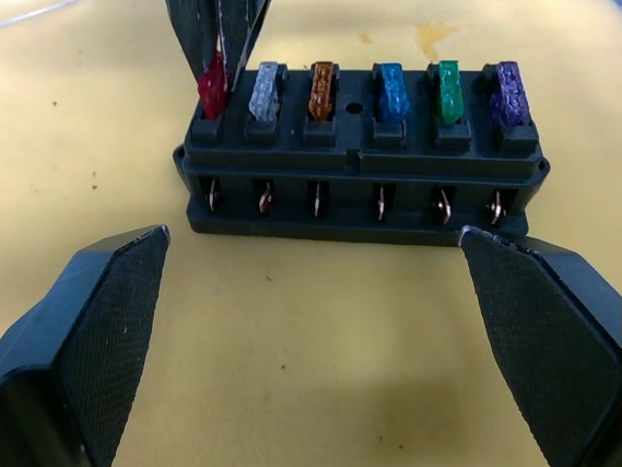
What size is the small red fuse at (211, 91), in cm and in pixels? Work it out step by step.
Physical span ≈ 1.4 cm
Edges: (210, 64), (214, 120)
Span in pixels = √((214 − 210)² + (120 − 64)²) = 56 px
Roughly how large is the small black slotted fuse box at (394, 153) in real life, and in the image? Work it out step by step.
Physical span ≈ 10.3 cm
Edges: (175, 153), (541, 153)
Span in pixels = 541 − 175 = 366 px
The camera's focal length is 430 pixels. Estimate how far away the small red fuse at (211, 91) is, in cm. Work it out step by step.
Depth = focal length × physical span ÷ span in pixels = 430 × 1.4 ÷ 56 = 10.8 cm
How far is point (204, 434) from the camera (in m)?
0.096
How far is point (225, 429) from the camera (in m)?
0.097
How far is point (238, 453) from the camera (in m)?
0.094
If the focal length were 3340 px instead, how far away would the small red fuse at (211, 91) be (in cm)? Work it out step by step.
Depth = focal length × physical span ÷ span in pixels = 3340 × 1.4 ÷ 56 = 83.5 cm
